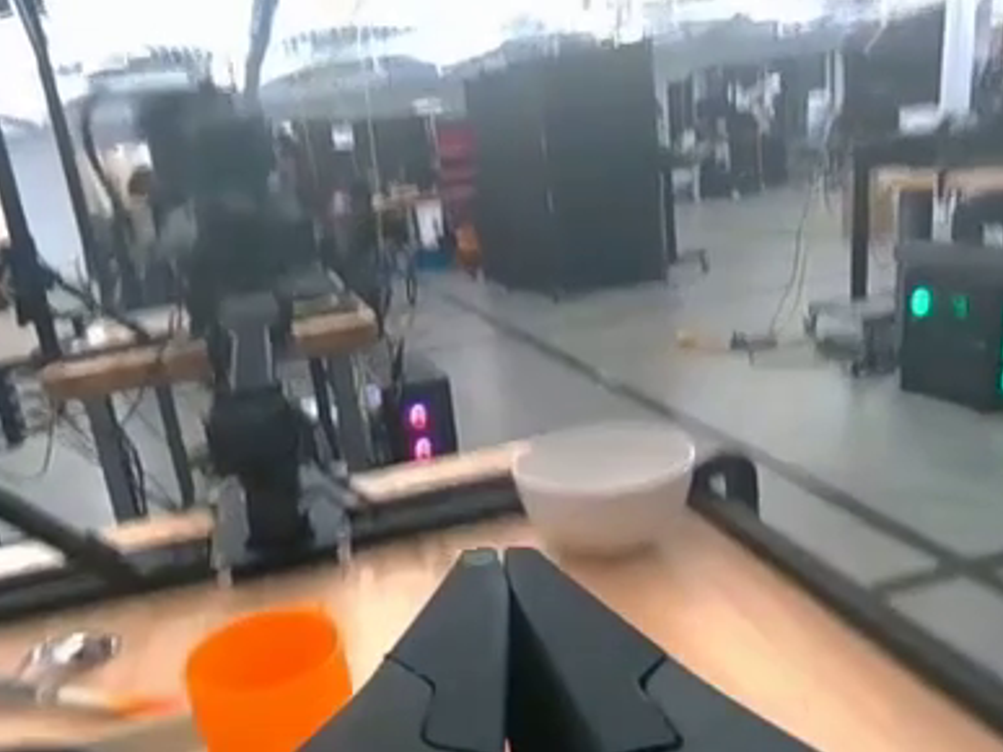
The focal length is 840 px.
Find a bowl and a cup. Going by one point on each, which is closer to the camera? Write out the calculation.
Bowl: pixel (610, 517), depth ~ 65.1 cm
Cup: pixel (294, 698), depth ~ 41.3 cm
Depths: 41.3 < 65.1
Answer: cup
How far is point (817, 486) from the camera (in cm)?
292.6
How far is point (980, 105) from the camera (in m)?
3.818
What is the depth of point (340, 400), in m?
2.196
